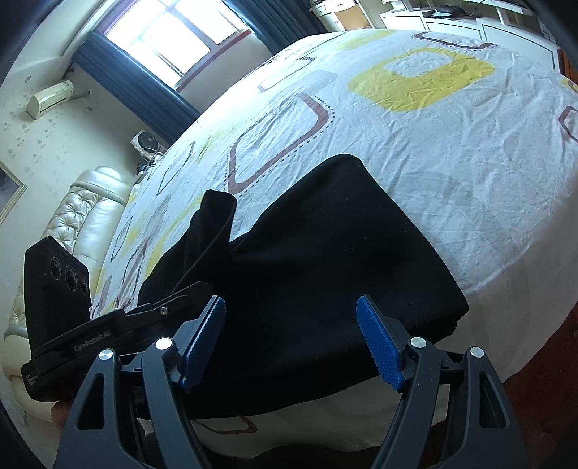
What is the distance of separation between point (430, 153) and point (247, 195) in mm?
243

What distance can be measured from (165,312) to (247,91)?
37.37 inches

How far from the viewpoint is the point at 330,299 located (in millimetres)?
140

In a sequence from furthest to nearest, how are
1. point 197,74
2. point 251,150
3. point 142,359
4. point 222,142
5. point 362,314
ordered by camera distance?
1. point 197,74
2. point 222,142
3. point 251,150
4. point 362,314
5. point 142,359

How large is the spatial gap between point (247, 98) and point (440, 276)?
0.838m

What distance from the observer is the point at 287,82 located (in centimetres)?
52.5

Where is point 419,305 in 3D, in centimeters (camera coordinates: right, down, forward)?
(6.7, 3.4, 10.1)

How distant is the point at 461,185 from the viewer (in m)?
0.127

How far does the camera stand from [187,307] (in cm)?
13.5

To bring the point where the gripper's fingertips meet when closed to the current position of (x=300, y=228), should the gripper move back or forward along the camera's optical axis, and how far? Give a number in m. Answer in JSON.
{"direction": "forward", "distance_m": 0.043}

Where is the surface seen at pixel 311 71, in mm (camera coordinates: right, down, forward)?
(50, -471, 475)

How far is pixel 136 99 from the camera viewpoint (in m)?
1.849

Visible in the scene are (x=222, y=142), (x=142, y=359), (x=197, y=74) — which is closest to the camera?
(x=142, y=359)

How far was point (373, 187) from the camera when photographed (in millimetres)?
144

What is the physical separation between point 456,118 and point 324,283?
210 millimetres

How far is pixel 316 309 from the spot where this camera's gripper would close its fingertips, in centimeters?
2.2

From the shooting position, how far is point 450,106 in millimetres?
161

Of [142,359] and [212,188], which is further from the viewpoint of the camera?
[212,188]

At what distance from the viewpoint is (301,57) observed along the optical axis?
0.661 meters

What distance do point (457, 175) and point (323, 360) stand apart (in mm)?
165

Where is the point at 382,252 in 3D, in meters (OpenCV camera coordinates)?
(0.056, 0.006, 0.129)

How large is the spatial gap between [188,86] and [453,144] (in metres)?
3.196

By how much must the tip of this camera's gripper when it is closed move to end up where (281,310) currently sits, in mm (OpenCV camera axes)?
(-9, 13, 27)

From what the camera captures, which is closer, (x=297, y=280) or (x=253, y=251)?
(x=297, y=280)

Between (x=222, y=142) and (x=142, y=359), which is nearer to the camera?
(x=142, y=359)

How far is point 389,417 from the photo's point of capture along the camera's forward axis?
0.332ft

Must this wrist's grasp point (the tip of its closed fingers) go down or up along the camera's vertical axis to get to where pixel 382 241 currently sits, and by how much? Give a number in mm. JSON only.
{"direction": "up", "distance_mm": 37}
